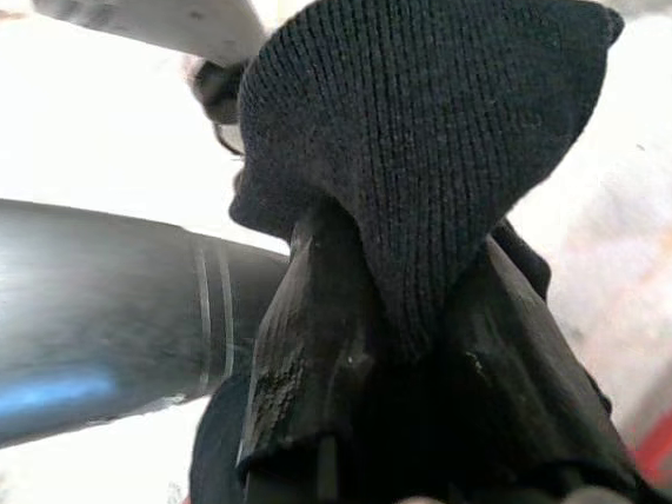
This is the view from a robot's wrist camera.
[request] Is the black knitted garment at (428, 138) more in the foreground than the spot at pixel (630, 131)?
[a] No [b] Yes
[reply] b
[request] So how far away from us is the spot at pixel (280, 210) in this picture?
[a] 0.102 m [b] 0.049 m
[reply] a
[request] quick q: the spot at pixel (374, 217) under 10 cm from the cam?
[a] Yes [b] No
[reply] a
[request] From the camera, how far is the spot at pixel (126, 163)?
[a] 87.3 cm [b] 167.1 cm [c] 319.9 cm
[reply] a
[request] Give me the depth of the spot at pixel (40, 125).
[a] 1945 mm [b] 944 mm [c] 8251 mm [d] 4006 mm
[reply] b
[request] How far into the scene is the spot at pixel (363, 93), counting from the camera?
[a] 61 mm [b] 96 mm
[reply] a
